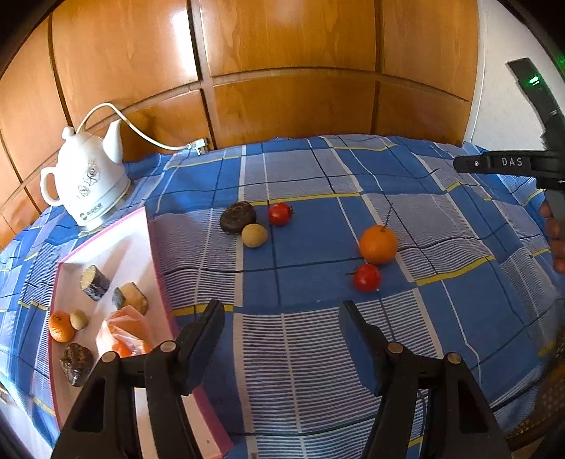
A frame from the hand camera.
the red tomato at (279, 212)_width: 27 mm
the tan round fruit at (254, 234) width (real): 27 mm
the red tomato at (279, 212) depth estimate: 251 mm
nearest to cam (the tan round fruit at (254, 234)|the orange plastic bag): the orange plastic bag
